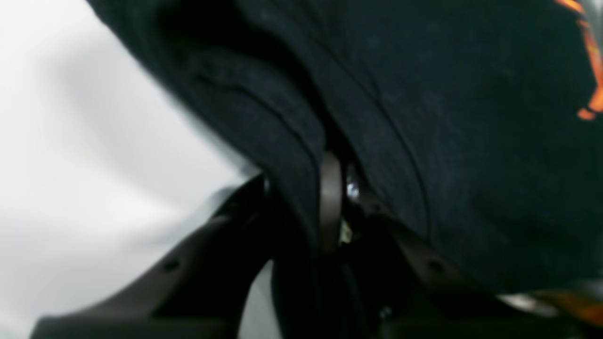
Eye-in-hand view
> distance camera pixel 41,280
109 millimetres
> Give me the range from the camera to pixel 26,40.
94 millimetres
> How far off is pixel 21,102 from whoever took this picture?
96 millimetres
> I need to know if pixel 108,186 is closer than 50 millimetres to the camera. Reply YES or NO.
NO
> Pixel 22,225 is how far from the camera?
101 millimetres
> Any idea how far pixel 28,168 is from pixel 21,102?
25 millimetres
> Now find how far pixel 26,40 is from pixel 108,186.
62 millimetres
